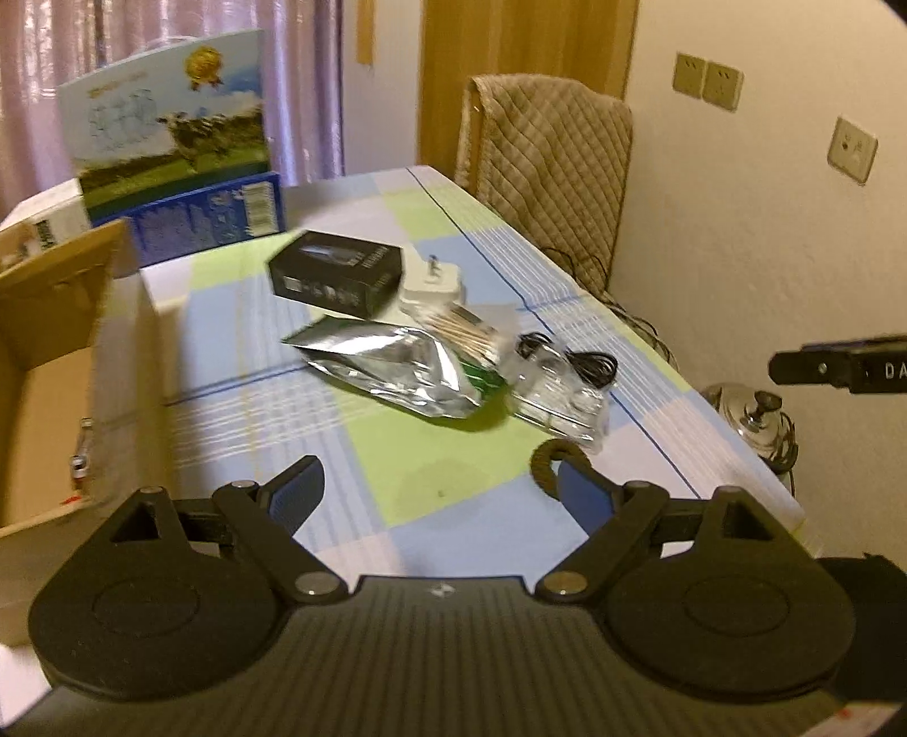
- the silver foil bag @ (404, 367) z distance from camera (cm): 33.2
- the silver foil bag @ (404, 367) width across (cm): 6.0
- farther from viewpoint the black box @ (322, 270) vs the cardboard box @ (244, 208): cardboard box
- the cardboard box @ (244, 208)–the silver foil bag @ (404, 367) distance (cm): 34.8
